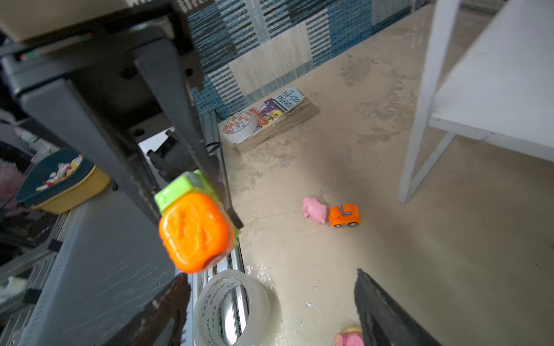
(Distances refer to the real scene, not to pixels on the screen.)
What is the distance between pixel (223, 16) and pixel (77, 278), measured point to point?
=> ~69.8cm
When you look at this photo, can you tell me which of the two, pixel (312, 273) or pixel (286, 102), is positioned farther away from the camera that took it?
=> pixel (286, 102)
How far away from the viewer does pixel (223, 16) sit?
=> ~52.5cm
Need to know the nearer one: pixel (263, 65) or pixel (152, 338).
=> pixel (152, 338)
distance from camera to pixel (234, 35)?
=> ~56.0cm
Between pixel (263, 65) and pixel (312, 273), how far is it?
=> ~57.2cm
